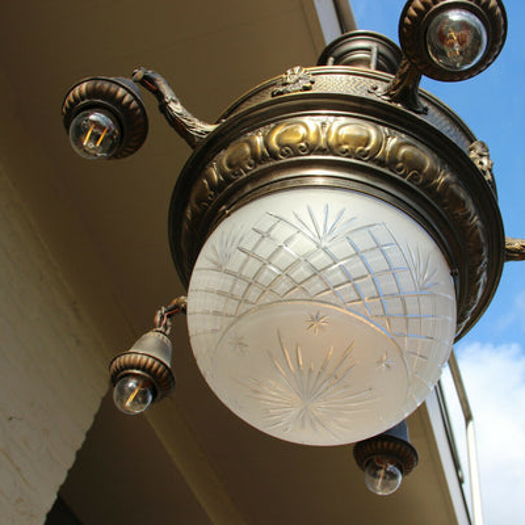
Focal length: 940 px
Looking at the picture, what's the actual width of the light fixture at column 386, row 460? (Unit: centimeters)
Roughly 7 cm.

What's the minimum gripper opening that fits around the frosted glass globe? (Unit: centimeters)
Roughly 24 cm.

Determine the physical width of the bulb socket at column 113, row 104. (Unit: centimeters)
Roughly 8 cm.

Which one is less deep in the scene, the light fixture at column 386, row 460 or the bulb socket at column 113, row 104?
The bulb socket.

